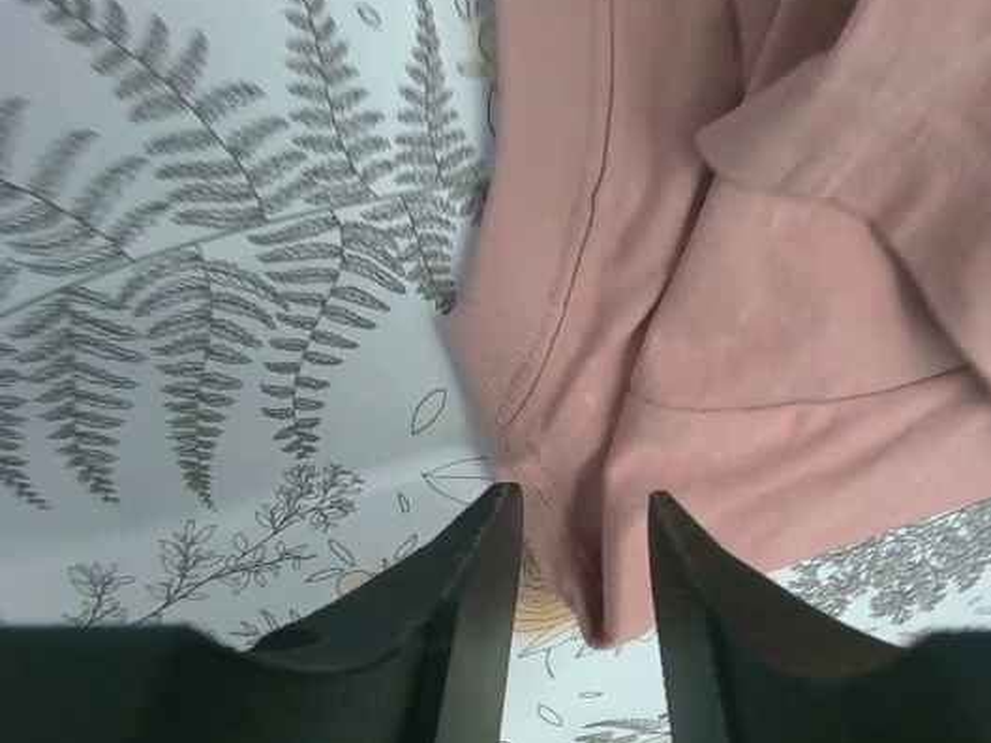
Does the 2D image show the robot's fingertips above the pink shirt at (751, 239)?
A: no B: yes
A
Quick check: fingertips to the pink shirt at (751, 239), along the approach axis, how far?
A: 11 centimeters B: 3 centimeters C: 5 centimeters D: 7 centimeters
C
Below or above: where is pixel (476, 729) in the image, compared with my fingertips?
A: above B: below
B
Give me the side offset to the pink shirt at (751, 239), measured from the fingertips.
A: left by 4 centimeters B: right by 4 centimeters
B
